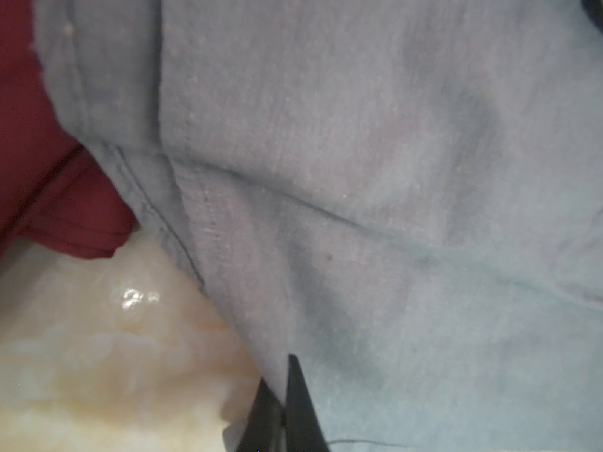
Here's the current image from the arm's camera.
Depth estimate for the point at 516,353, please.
Roughly 131 millimetres.
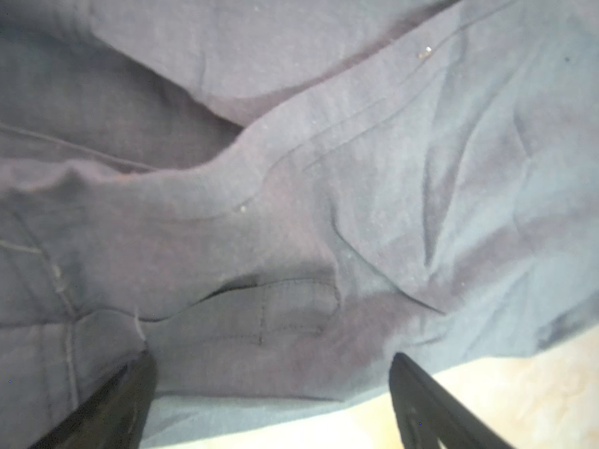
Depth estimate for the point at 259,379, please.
Roughly 98 millimetres.
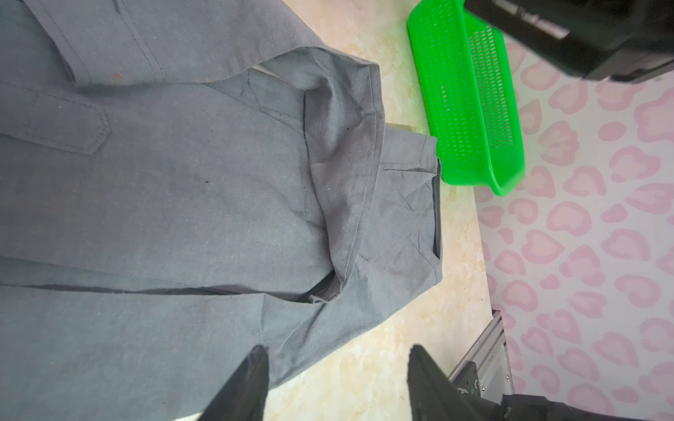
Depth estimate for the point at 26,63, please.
Roughly 144 millimetres.
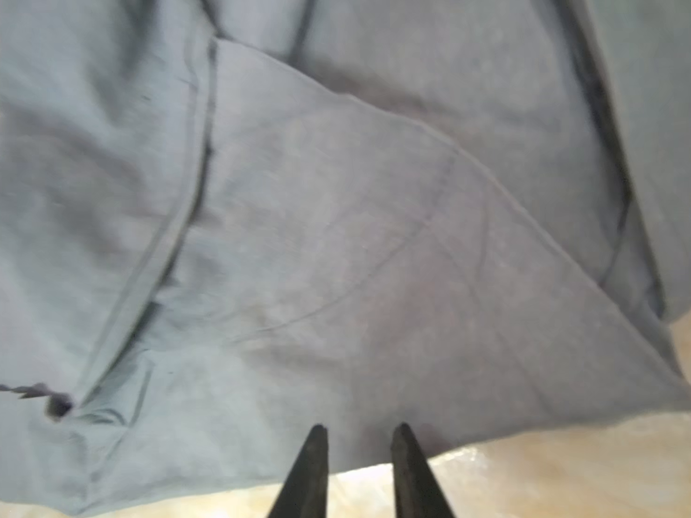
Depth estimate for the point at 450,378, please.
Roughly 101 millimetres.
